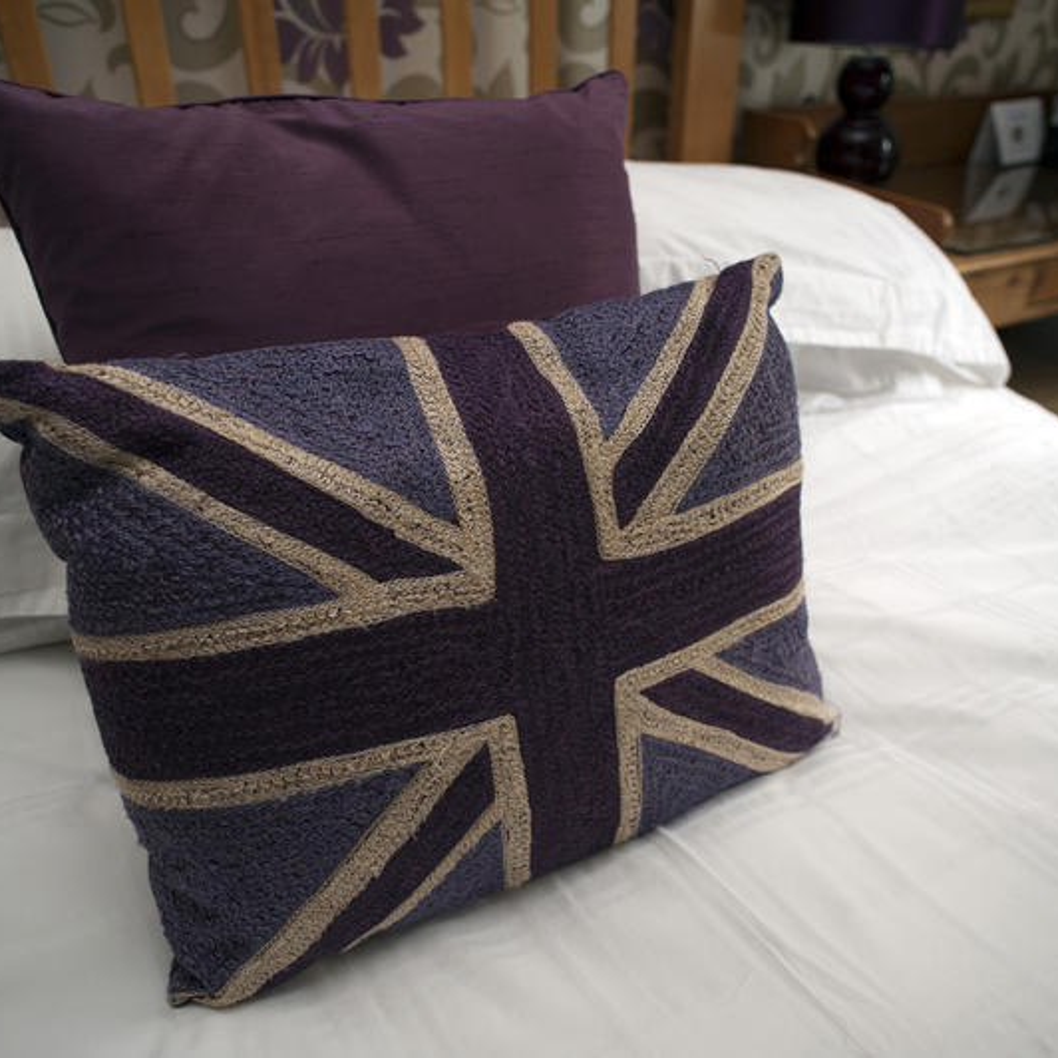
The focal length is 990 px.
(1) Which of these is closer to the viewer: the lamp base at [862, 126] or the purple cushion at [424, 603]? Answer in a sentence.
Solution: Between the lamp base at [862, 126] and the purple cushion at [424, 603], the one closer to the camera is the purple cushion.
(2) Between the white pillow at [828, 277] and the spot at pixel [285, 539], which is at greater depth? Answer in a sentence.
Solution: Of the pair the white pillow at [828, 277] and the spot at pixel [285, 539], the one farther out is the white pillow at [828, 277].
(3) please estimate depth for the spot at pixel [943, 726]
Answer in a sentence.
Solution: The camera sees the spot at pixel [943, 726] at a depth of 71.4 cm.
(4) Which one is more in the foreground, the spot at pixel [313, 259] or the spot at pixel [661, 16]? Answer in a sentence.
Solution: Comparing the spot at pixel [313, 259] with the spot at pixel [661, 16], the nearer to the camera is the spot at pixel [313, 259].
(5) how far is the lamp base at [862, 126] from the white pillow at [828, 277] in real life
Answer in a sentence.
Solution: Measured point to point, the white pillow at [828, 277] and the lamp base at [862, 126] are 42.7 cm apart.
